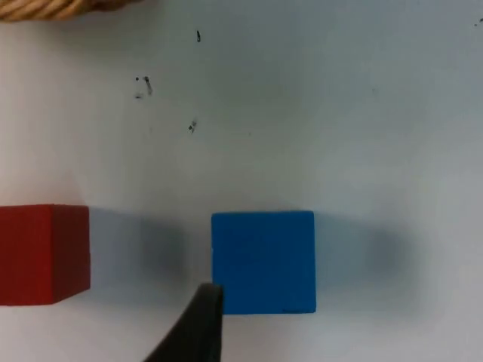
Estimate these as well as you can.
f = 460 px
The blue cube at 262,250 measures 2 inches across.
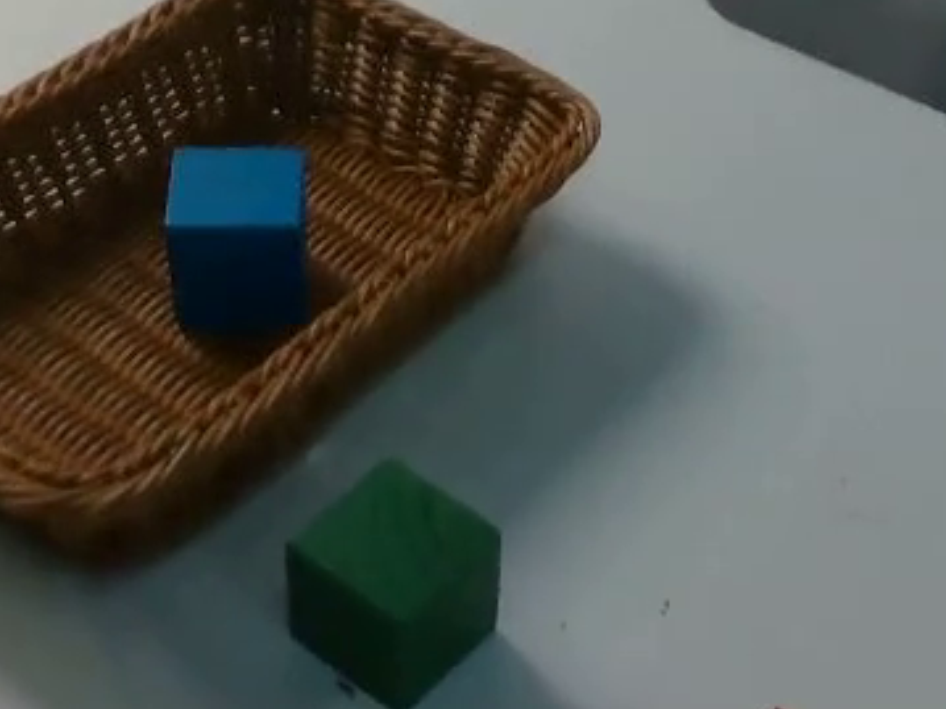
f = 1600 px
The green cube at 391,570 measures 3 inches across.
